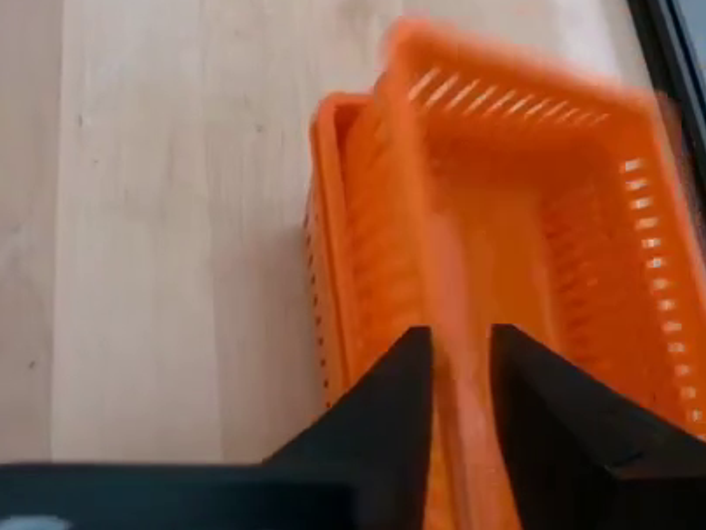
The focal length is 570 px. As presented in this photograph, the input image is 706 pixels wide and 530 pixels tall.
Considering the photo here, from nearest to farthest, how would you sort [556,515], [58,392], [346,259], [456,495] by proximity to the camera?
[556,515] < [456,495] < [346,259] < [58,392]

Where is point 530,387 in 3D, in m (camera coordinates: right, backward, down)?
(0.025, -0.079, 0.017)

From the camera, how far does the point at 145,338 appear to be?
18.3 centimetres

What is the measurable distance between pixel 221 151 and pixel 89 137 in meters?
0.042

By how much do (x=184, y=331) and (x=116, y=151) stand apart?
0.213 ft

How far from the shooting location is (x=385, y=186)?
13.4 cm

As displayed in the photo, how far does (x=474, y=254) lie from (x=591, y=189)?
51mm

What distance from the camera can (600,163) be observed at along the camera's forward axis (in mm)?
201

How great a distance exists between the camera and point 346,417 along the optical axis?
69 millimetres

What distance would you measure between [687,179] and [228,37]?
0.244 meters

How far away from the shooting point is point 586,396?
0.072 m

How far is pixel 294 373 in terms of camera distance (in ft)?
0.639

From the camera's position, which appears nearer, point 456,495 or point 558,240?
point 456,495

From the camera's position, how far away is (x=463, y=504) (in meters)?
0.102

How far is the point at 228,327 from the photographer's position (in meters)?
0.192

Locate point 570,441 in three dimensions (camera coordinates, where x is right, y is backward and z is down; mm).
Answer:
(26, -65, 21)

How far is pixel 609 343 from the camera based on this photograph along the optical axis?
0.193 m

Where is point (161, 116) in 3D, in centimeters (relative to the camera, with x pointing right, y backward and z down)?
(-6.7, -20.5, -5.2)

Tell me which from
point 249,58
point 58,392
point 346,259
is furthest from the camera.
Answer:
point 249,58

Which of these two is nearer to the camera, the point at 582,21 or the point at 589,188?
the point at 589,188

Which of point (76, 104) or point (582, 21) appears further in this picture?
point (582, 21)

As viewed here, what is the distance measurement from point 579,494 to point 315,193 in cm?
10.8

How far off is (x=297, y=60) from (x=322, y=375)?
12.6cm
